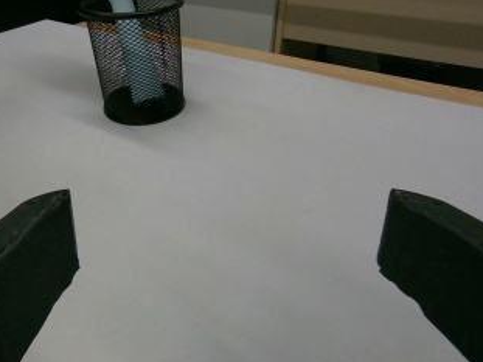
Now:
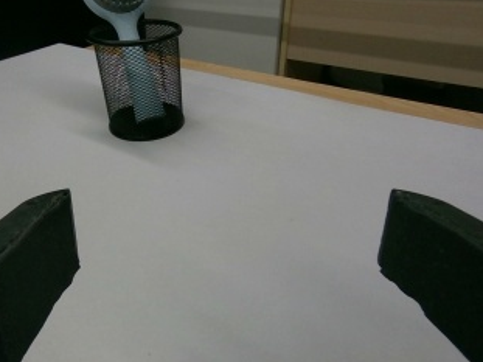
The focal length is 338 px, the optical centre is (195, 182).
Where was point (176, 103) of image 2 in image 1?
[176, 83]
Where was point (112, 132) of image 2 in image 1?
[108, 116]
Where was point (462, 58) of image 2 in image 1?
[462, 36]
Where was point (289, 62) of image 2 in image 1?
[285, 41]
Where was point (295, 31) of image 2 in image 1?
[292, 9]
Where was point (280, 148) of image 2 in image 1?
[288, 132]
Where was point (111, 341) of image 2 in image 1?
[116, 348]
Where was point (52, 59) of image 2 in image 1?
[39, 37]
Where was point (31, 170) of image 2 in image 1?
[22, 157]
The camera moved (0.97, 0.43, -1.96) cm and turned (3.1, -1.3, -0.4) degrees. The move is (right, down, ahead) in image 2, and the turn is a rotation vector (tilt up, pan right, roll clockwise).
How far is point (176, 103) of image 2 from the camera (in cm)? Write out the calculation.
Match in image 1: (176, 83)
Lens distortion: small
Corrected for the turn = (176, 83) rotated by (-3.1, 1.3, 0.4) degrees = (185, 103)
Shift in x = 185 - 176 = 9 px, too small to triangulate
Estimated depth ≈ 34.5 cm
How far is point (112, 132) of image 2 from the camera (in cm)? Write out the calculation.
Match in image 1: (108, 116)
Lens distortion: small
Corrected for the turn = (108, 116) rotated by (-3.1, 1.3, 0.4) degrees = (117, 135)
Shift in x = 117 - 112 = 5 px, too small to triangulate
Estimated depth ≈ 36.2 cm
